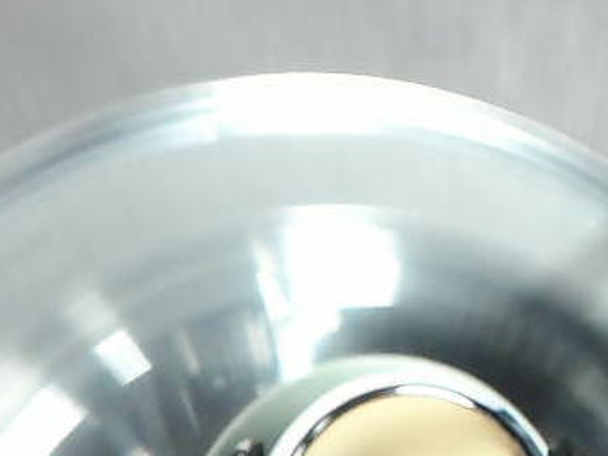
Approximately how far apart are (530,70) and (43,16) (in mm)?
320

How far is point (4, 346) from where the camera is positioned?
0.256m

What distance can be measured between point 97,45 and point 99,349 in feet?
1.167

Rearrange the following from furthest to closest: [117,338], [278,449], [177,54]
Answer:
[177,54], [117,338], [278,449]

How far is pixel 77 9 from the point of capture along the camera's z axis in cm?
56.9

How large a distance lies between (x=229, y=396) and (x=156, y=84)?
0.344 meters

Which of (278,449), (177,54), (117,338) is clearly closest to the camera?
(278,449)

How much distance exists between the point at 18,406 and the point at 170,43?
367 millimetres

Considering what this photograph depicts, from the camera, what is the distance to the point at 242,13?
0.579 meters

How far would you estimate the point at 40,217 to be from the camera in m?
0.301

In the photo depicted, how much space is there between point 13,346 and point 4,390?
0.020 metres

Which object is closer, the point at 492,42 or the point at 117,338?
the point at 117,338

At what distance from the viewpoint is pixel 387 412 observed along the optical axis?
4.39 inches

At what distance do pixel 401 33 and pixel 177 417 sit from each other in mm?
416

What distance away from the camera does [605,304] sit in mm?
260

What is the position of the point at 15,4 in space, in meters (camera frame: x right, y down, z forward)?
(-0.182, -0.142, 0.567)

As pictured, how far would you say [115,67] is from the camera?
1.766ft

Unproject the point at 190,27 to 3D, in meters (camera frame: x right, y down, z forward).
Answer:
(-0.073, -0.131, 0.566)

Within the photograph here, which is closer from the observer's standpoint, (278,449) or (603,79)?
(278,449)

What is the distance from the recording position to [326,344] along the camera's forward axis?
23.7cm

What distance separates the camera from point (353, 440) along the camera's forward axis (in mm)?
109

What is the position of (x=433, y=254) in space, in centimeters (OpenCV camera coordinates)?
(4.3, 0.9, 26.5)

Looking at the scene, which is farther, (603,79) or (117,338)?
(603,79)
